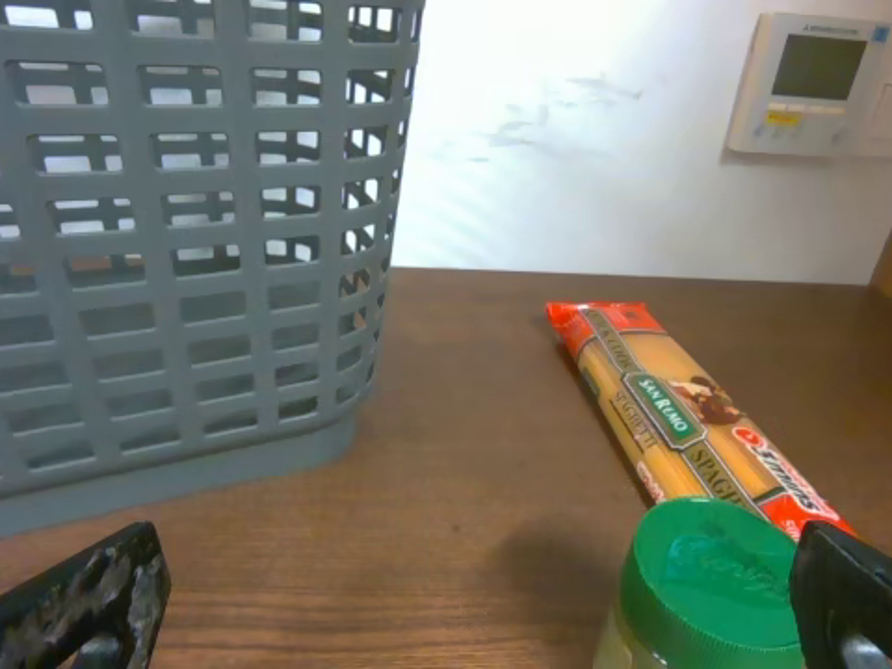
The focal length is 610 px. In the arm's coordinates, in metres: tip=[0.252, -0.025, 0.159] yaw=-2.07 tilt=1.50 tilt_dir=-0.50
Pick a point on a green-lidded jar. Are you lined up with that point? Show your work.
Green-lidded jar: pixel (710, 586)
Where the gripper would land if it went straight down: below the image
Gap right in the image ~ 0.084 m
Gap up in the image ~ 0.071 m
Image right, in the arm's axes = (cos(yaw), sin(yaw)) = (cos(-2.07), sin(-2.07)) = (-0.479, -0.878)
Image up, in the arm's axes = (-sin(yaw), cos(yaw)) = (0.878, -0.479)
Move = gap right * image right + gap up * image up = 0.084 * (-0.479, -0.878) + 0.071 * (0.878, -0.479) = (0.022, -0.108) m
New position = tip + move = (0.252, -0.025) + (0.022, -0.108) = (0.274, -0.133) m
Length of the move = sqrt(0.022**2 + (-0.108)**2) = 0.110 m
Lined up (within 0.02 m)? 0.110 >= 0.02, so no
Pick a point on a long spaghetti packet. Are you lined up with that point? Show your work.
Long spaghetti packet: pixel (684, 428)
Where the gripper would land if it went straight down: below the image
Gap right in the image ~ 0.132 m
Gap up in the image ~ 0.228 m
Image right, in the arm's axes = (cos(yaw), sin(yaw)) = (cos(-2.07), sin(-2.07)) = (-0.479, -0.878)
Image up, in the arm's axes = (-sin(yaw), cos(yaw)) = (0.878, -0.479)
Move = gap right * image right + gap up * image up = 0.132 * (-0.479, -0.878) + 0.228 * (0.878, -0.479) = (0.137, -0.225) m
New position = tip + move = (0.252, -0.025) + (0.137, -0.225) = (0.389, -0.250) m
Length of the move = sqrt(0.137**2 + (-0.225)**2) = 0.263 m
Lined up (within 0.02 m)? 0.263 >= 0.02, so no
